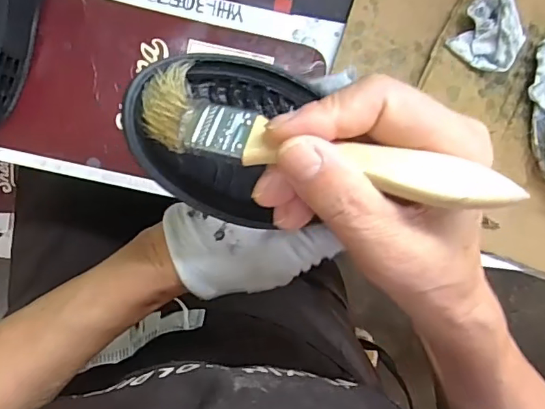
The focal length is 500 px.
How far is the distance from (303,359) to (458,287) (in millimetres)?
189

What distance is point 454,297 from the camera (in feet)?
0.682

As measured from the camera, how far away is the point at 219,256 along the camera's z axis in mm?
260

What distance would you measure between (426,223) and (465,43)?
288 millimetres

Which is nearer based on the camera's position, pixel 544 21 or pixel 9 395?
pixel 9 395

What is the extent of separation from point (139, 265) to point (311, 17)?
265 mm

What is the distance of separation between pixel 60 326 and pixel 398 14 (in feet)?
1.160

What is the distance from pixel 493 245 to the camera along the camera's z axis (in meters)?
0.449

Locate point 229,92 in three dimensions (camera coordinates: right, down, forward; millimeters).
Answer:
(-20, -51, 226)

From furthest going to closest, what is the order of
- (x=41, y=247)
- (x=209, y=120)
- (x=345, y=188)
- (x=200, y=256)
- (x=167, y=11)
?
(x=41, y=247) → (x=167, y=11) → (x=200, y=256) → (x=209, y=120) → (x=345, y=188)

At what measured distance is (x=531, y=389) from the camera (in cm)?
27.2

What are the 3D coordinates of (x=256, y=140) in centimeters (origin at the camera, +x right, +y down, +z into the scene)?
(-0.6, -2.4, 18.9)

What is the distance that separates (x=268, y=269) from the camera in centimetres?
26.0

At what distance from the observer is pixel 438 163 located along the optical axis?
17.4cm

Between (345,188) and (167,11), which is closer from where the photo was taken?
(345,188)

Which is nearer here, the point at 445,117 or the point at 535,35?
the point at 445,117

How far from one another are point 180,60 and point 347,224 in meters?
0.098

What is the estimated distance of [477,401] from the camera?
267mm

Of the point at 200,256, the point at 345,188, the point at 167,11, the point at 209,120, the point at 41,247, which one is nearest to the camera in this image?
the point at 345,188

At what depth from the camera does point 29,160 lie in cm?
38.7

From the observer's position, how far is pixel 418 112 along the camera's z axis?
174 mm

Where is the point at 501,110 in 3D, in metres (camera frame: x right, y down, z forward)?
(0.196, -0.081, 0.435)

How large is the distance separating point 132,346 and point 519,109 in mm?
372
